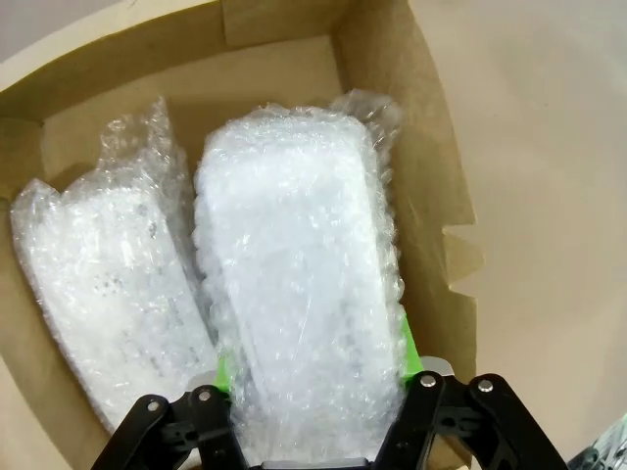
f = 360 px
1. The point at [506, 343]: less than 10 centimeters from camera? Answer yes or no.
no
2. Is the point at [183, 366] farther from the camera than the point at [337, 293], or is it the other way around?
point at [183, 366]
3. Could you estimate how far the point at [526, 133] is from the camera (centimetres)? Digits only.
21.5
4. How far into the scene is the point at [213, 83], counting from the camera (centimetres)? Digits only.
17.1
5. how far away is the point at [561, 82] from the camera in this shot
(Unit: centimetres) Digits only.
21.4
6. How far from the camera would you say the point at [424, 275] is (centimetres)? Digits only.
16.0
